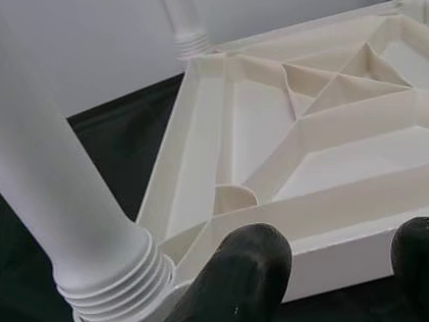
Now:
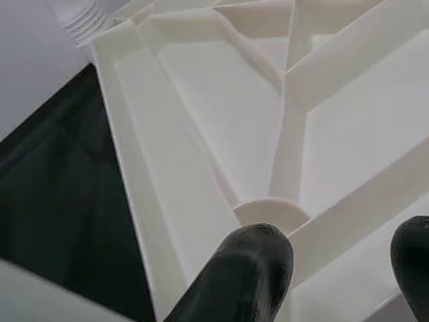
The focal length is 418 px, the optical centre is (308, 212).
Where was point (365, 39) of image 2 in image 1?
[366, 114]
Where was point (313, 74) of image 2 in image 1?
[321, 126]
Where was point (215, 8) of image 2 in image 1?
[283, 64]
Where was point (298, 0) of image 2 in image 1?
[337, 76]
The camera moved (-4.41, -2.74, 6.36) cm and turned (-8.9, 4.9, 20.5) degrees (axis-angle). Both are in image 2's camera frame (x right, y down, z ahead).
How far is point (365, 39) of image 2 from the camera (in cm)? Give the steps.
In image 1: (366, 114)
Lens distortion: small
Corrected for the turn = (366, 114) rotated by (8.9, -4.9, -20.5) degrees = (281, 36)
Disparity in x = 281 - 365 = -84 px
Pixels from centre = 281 - 308 = -27 px
Depth = (focal length * move right - pixels from centre * move ahead) / disparity = (418 * (-4.41) - (-27) * 6.36) / (-84) = (-1843.38 - (-171.72)) / (-84) = -1671.66 / (-84) = 19.9 cm
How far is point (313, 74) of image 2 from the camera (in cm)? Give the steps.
In image 1: (321, 126)
Lens distortion: small
Corrected for the turn = (321, 126) rotated by (8.9, -4.9, -20.5) degrees = (241, 64)
Disparity in x = 241 - 313 = -72 px
Pixels from centre = 241 - 308 = -67 px
Depth = (focal length * move right - pixels from centre * move ahead) / disparity = (418 * (-4.41) - (-67) * 6.36) / (-72) = (-1843.38 - (-426.12)) / (-72) = -1417.26 / (-72) = 19.7 cm
